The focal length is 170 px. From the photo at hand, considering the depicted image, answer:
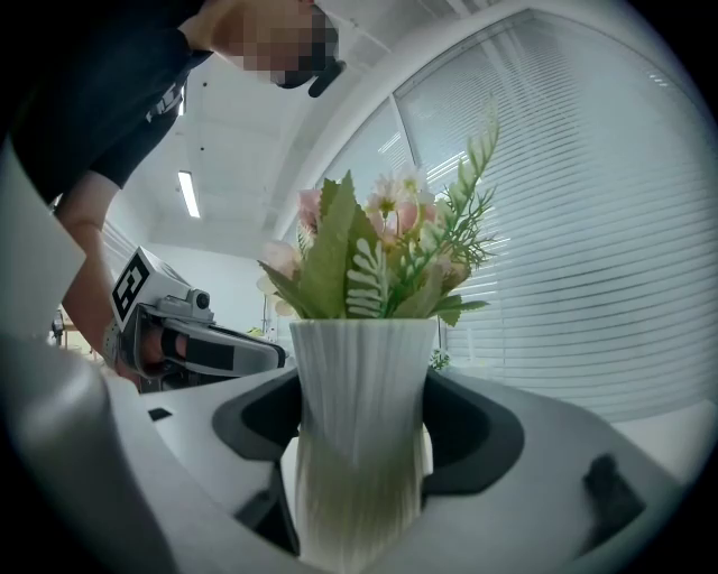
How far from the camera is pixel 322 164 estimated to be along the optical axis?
59.94 inches

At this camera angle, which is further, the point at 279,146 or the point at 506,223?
the point at 279,146

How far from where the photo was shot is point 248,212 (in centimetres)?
327.4

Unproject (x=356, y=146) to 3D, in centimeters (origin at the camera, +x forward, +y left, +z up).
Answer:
(103.2, 2.8, 101.7)

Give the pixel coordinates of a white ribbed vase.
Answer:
(361, 426)

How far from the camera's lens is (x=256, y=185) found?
263.7cm

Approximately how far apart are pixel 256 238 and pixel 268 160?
2.11 metres

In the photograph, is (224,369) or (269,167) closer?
(224,369)

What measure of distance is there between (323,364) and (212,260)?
4647mm

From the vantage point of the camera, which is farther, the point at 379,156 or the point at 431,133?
the point at 379,156

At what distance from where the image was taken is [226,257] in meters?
3.35

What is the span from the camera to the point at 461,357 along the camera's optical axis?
38.9 centimetres

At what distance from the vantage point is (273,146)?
196.6cm

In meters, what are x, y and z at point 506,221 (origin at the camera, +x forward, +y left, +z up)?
(0.332, -0.368, 0.161)

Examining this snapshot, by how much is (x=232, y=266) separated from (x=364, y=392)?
4479mm

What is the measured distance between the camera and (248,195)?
2826 mm

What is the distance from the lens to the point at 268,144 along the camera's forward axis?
75.18 inches

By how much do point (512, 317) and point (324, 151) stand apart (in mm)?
2113
